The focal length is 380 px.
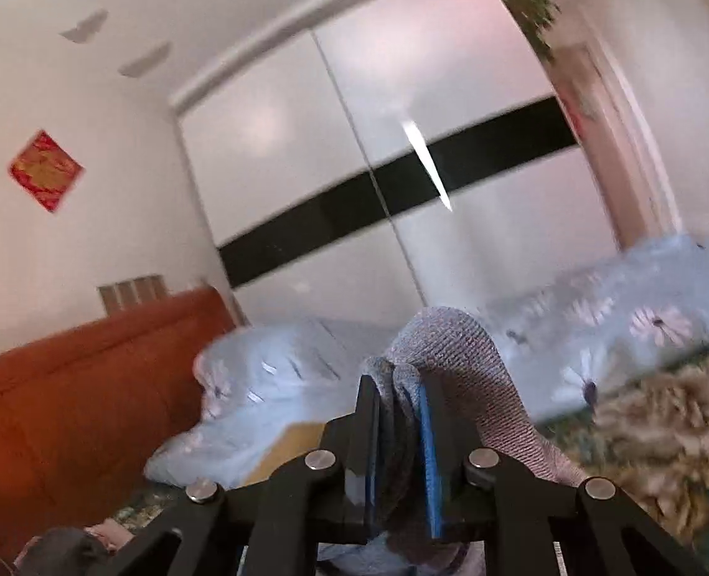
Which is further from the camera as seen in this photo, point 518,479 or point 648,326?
point 648,326

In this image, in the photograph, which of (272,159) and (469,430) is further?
(272,159)

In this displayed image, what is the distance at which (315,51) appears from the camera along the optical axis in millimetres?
1804

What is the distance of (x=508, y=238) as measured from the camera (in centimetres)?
171.6

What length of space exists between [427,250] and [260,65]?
1445mm

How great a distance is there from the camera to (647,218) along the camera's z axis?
2.449 metres

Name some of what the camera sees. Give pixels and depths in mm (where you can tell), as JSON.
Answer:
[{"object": "orange wooden headboard", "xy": [54, 388]}, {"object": "light blue flowered quilt", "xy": [645, 320], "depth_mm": 642}, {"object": "black band", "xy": [396, 170]}, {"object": "grey knit garment", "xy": [459, 351], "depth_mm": 129}]

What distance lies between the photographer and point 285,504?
67 mm

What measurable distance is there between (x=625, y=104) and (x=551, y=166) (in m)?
1.724

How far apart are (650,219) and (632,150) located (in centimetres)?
60.5

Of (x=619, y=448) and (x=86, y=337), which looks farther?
(x=86, y=337)

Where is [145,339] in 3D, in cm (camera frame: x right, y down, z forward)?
(-87.7, 21.2, 141.6)

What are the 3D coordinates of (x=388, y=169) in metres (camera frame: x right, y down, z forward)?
(0.162, -0.587, 1.820)

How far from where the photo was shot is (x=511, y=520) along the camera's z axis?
5.8 cm

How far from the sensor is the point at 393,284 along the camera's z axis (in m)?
1.929

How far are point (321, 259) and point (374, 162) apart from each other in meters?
0.575

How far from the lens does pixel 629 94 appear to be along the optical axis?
2.148 m

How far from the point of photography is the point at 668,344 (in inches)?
21.80
